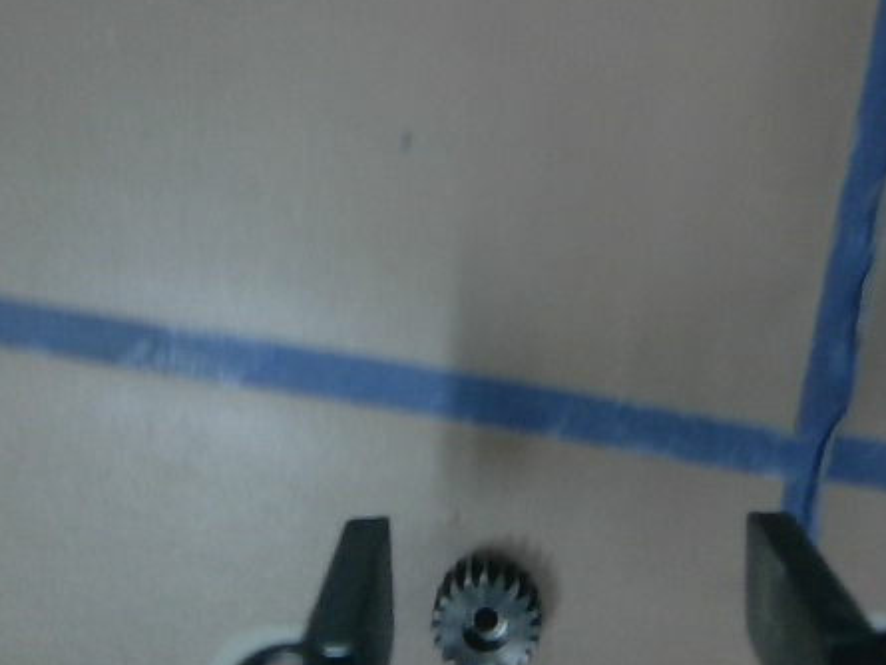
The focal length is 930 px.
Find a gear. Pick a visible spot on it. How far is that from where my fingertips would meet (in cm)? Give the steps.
Where the fingertips would meet: pixel (565, 560), depth ≈ 16.0 cm
Gear: pixel (486, 614), depth ≈ 18.9 cm
Forward = object depth − fingertip depth = 18.9 − 16.0 = 2.9 cm
Right of the fingertips ≈ -1.4 cm
Down from the fingertips ≈ 2.1 cm
Straight-line distance = √(forward² + right² + down²) = √(2.9² + (-1.4)² + 2.1²) = 3.8 cm
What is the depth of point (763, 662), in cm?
14.1
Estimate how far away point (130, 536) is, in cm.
19.3
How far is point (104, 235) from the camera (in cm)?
18.9
